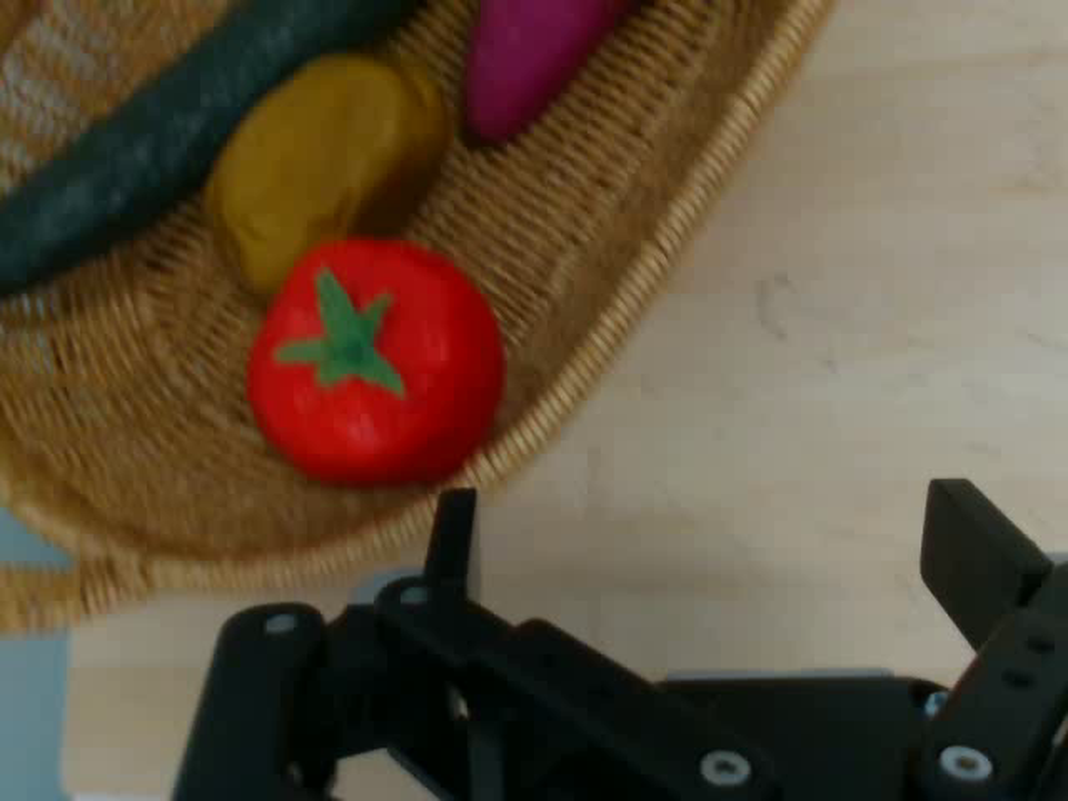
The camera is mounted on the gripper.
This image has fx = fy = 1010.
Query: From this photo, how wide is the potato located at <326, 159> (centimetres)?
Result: around 5 centimeters
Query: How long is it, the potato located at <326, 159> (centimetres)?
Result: around 8 centimeters
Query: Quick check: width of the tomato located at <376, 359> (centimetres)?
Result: around 7 centimeters
